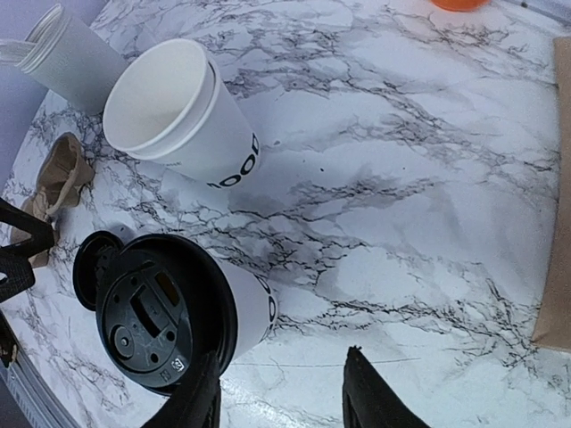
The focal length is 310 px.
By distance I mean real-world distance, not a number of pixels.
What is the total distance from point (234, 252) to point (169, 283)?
0.445 ft

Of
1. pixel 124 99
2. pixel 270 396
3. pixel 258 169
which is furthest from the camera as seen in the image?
pixel 258 169

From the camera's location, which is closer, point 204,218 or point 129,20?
point 204,218

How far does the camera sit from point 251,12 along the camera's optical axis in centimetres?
35.2

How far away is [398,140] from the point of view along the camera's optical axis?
0.815 ft

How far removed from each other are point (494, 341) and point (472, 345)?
0.064 ft

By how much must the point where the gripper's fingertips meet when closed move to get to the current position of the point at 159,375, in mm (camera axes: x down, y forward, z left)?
(28, 34, 59)

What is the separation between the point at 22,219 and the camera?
0.141 meters

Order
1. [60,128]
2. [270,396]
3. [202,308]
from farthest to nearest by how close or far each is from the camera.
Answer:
[60,128], [270,396], [202,308]

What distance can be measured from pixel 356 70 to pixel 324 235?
0.549ft

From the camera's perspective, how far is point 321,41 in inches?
11.87

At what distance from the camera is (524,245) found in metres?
0.192

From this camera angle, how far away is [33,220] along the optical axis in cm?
14.6

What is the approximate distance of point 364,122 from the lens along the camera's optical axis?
10.33 inches

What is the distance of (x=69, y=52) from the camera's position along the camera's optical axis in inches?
11.68

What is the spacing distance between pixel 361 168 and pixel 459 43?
18.3cm

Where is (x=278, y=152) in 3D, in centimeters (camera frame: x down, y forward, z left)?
(-5.4, 28.2, -0.1)

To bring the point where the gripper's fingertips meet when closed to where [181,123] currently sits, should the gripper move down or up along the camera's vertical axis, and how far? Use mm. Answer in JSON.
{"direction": "up", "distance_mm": 102}

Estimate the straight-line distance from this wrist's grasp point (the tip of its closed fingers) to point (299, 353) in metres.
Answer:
0.151

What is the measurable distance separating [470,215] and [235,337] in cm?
19.8

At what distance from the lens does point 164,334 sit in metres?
0.131

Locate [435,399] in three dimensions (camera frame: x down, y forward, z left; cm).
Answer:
(14.5, 18.6, -12.2)

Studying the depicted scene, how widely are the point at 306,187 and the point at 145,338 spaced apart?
0.179 m

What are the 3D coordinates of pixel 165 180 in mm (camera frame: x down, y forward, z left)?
(-34, 318, 122)

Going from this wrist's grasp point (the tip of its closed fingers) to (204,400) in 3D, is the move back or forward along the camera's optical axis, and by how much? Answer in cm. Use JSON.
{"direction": "back", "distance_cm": 2.1}

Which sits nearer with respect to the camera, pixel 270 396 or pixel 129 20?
pixel 270 396

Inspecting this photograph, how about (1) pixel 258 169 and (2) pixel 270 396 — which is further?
(1) pixel 258 169
